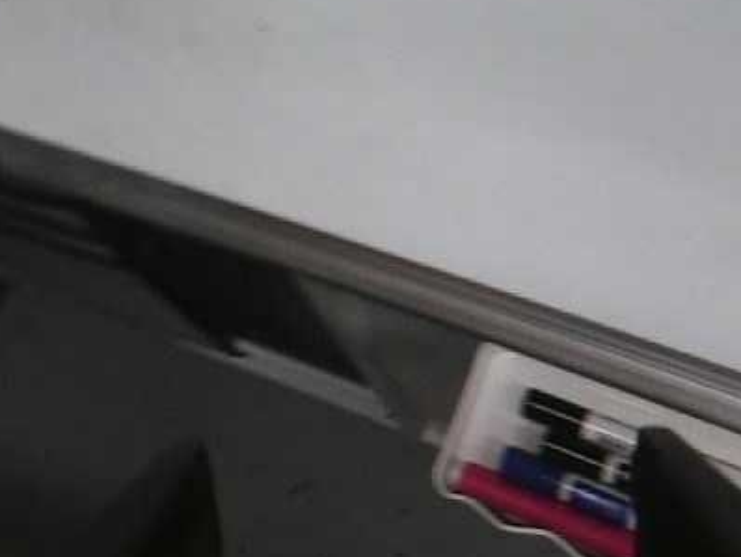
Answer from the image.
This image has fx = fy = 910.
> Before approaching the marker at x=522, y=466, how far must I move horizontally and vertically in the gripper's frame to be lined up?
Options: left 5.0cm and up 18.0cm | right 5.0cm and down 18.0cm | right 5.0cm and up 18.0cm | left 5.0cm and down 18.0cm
right 5.0cm and down 18.0cm
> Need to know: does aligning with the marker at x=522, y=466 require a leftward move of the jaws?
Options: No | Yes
No
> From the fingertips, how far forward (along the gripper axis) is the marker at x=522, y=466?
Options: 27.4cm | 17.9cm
27.4cm
